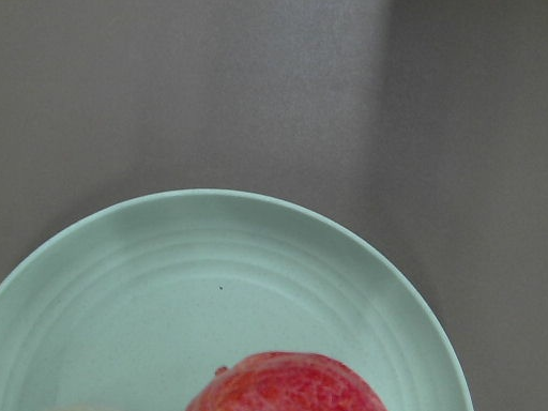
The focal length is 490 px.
Q1. What's the camera's distance to the spot at (411, 290), in cm? Round it.
A1. 21 centimetres

Q2. What's the camera's distance to the spot at (125, 240), in cm? Round it.
A2. 22 centimetres

Q3. What's the camera's distance to the spot at (293, 113), in cm? Round it.
A3. 25 centimetres

Q4. What's the camera's distance to the spot at (291, 410), in cm? Round it.
A4. 15 centimetres

Q5. What's the camera's distance to the spot at (86, 379), in cm? Round it.
A5. 23 centimetres

Q6. What's the camera's distance to the spot at (50, 92), in cm? Round it.
A6. 25 centimetres

Q7. what depth is the spot at (472, 304) at
Give it in cm. Round it.
A7. 24 centimetres

Q8. What is the direct line distance between the spot at (411, 290) and the spot at (291, 410), in cm? Round it.
A8. 8 centimetres

